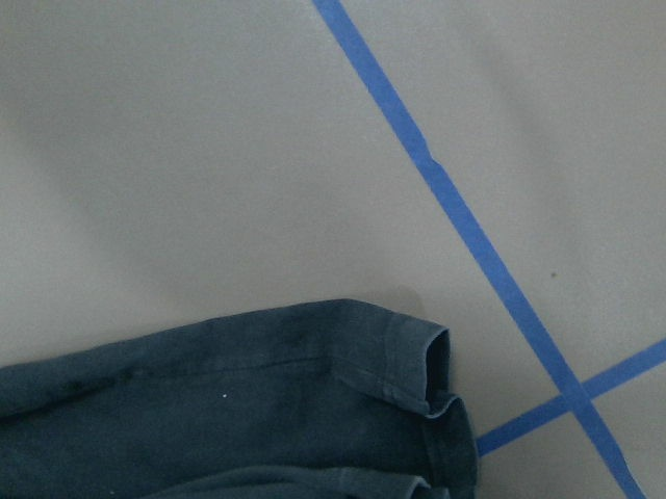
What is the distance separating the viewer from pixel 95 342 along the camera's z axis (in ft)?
0.841

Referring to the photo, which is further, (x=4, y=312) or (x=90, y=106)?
(x=4, y=312)

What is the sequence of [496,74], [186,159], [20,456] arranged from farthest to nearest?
1. [20,456]
2. [186,159]
3. [496,74]

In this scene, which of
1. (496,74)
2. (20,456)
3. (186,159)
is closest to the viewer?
(496,74)

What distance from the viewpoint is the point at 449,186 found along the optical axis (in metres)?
0.224

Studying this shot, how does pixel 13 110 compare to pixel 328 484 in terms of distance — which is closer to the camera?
pixel 328 484

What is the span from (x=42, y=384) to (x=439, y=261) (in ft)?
0.691

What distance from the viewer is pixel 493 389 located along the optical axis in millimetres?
236

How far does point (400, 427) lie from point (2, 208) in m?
0.233

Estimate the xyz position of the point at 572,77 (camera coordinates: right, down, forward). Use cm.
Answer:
(10.5, -7.5, 21.1)

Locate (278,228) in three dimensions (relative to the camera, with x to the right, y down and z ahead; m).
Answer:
(-0.027, -0.010, 0.236)

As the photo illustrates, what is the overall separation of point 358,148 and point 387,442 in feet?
0.473

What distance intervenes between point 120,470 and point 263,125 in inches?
7.62

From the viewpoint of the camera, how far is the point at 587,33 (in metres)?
0.207

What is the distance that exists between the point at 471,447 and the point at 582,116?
164 mm

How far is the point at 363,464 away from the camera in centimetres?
23.9

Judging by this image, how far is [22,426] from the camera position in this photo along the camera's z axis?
0.255m

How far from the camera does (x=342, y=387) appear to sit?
0.237 meters

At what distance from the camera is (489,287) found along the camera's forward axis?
0.229m

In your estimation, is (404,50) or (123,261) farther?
(123,261)

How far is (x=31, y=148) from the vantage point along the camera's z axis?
24.4 cm

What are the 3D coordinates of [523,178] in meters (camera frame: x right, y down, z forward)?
(0.087, -0.032, 0.220)

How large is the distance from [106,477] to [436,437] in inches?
6.83
